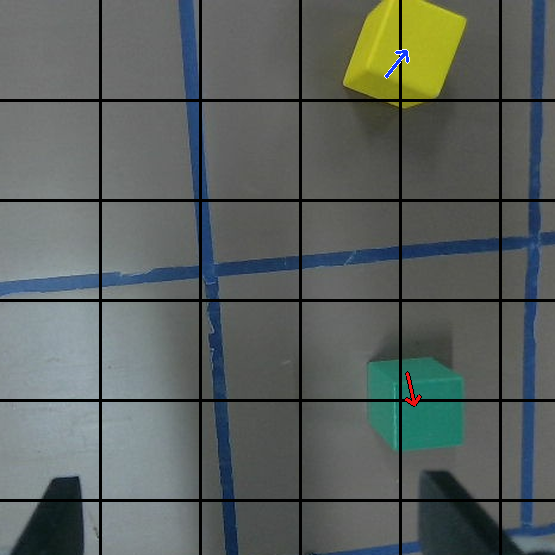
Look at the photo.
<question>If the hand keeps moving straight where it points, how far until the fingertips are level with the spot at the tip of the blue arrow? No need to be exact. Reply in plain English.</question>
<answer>19 cm from the fingertips.</answer>
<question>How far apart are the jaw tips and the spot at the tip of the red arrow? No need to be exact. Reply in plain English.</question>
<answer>Something like 24 cm.</answer>
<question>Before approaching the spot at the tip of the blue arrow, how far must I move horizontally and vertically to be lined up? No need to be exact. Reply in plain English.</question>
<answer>11 cm to the right and 18 cm up.</answer>
